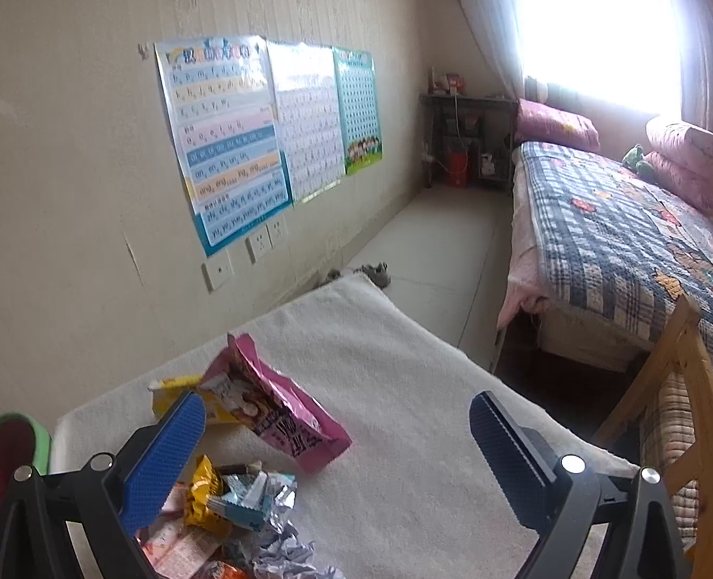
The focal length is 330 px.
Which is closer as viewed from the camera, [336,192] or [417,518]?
[417,518]

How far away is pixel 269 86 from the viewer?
2.764 ft

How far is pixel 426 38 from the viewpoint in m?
1.99

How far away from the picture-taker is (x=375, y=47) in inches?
53.02

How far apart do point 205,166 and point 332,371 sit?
2.127 ft

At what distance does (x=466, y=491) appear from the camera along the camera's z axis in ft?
0.80

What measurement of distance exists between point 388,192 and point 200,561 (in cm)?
183.2

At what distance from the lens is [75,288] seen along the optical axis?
478mm

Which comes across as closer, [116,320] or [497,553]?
[497,553]

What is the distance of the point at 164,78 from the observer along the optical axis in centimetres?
53.7

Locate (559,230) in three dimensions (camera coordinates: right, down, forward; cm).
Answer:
(40.9, -12.3, 55.7)

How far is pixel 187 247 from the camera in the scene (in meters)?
0.74

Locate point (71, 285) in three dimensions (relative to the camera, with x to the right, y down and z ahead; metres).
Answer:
(-0.572, -0.016, 0.469)

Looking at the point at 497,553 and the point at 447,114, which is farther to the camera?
the point at 447,114

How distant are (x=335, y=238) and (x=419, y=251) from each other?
42.9 centimetres

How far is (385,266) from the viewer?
1.30m

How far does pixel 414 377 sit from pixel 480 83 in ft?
8.72

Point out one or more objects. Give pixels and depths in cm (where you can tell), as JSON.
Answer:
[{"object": "wooden chair", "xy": [712, 424]}, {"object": "bin", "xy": [1, 469]}, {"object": "plaid quilt", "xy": [628, 244]}, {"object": "pink snack bag", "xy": [284, 413], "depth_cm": 27.0}, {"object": "white-cloth table", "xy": [417, 424], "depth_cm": 31.2}, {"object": "yellow packet", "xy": [168, 398]}]
